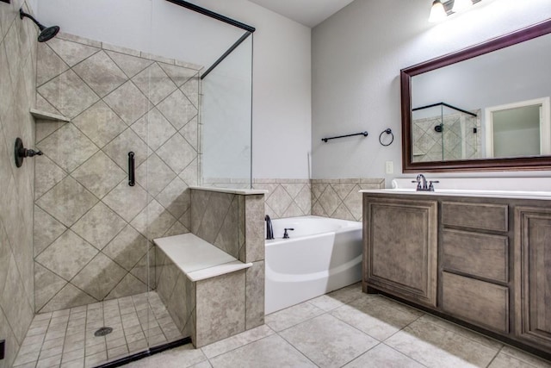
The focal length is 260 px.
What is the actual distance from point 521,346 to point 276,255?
1403 millimetres

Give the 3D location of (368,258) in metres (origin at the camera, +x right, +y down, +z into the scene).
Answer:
(0.73, 0.58, 2.03)

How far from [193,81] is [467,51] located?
221 centimetres

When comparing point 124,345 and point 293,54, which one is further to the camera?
point 293,54

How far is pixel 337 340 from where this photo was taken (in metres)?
1.47

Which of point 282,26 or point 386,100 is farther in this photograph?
point 282,26

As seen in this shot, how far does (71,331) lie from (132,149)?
1.25 meters

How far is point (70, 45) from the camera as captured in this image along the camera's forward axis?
1.83 meters

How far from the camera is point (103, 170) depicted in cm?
196

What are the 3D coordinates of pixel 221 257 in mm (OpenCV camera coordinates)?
(-346, 470, 1672)

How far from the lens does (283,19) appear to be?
2998mm

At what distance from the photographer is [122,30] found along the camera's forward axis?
6.70ft

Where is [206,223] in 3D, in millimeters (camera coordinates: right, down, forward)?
(-544, 311, 2043)

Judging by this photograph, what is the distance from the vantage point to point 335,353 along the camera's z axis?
136cm

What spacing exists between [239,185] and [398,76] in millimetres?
1759

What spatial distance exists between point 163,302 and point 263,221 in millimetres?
949

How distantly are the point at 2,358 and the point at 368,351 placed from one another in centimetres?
168

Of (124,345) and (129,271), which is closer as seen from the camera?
(124,345)

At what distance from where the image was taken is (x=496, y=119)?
1805 millimetres

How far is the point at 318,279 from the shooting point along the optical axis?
204cm

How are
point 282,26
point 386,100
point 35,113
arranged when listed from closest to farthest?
point 35,113 → point 386,100 → point 282,26

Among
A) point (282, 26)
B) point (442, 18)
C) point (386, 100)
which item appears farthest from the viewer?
point (282, 26)

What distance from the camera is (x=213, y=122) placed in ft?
7.64
